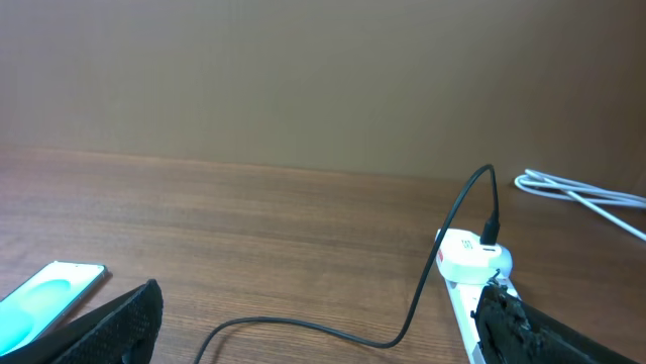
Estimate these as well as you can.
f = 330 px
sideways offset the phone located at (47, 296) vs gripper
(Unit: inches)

Close to 10.5in left.

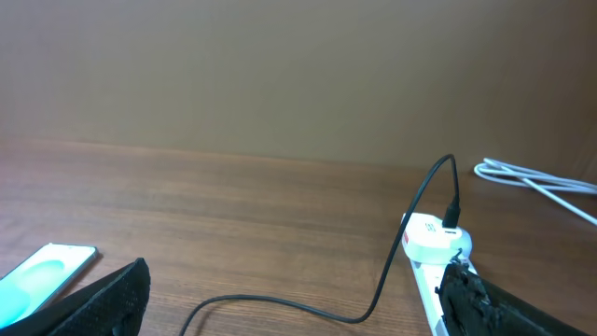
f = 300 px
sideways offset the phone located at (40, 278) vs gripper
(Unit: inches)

Close to 10.6in left.

